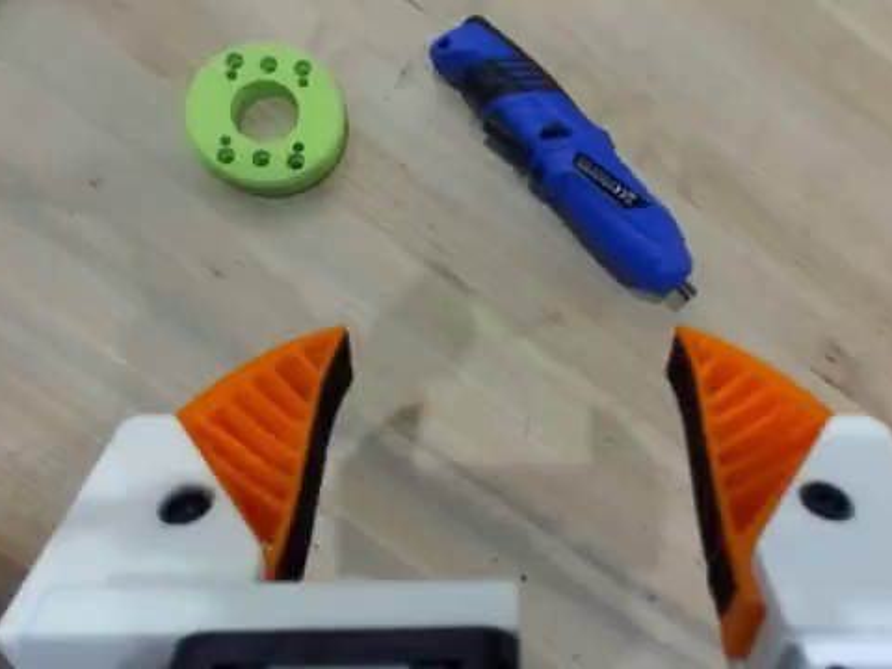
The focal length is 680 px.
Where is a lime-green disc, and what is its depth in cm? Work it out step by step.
Position in the image: (257, 71)
Edge pixels: (186, 118), (346, 118)
Span in the image = 346 - 186 = 160 px
True span ≈ 8.9 cm
Distance from the camera = focal length × true span / span in the image = 680 × 8.9 / 160 = 37.8 cm
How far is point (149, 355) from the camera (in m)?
0.380
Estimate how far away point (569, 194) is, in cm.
39.4
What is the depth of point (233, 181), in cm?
39.0
